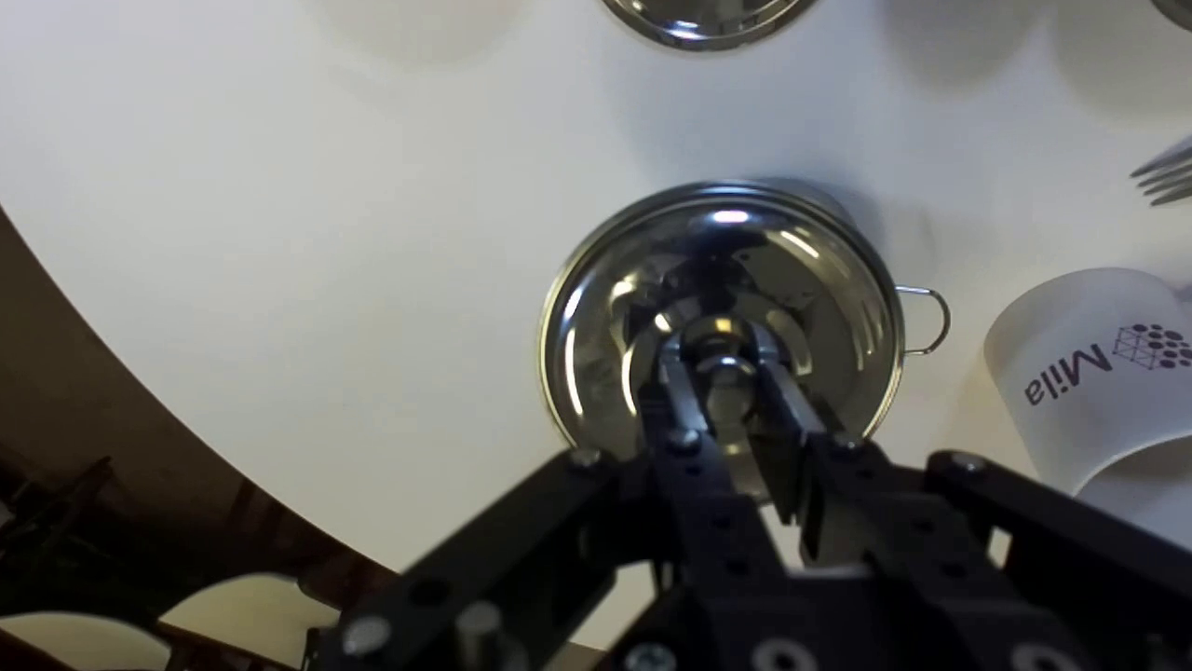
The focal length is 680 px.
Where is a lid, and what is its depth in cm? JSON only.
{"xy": [738, 250], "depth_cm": 18.1}
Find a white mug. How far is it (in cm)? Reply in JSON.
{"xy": [1090, 338], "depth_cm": 27.2}
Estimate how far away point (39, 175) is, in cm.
35.6
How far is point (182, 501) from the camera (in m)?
1.922
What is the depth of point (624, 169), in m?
0.309
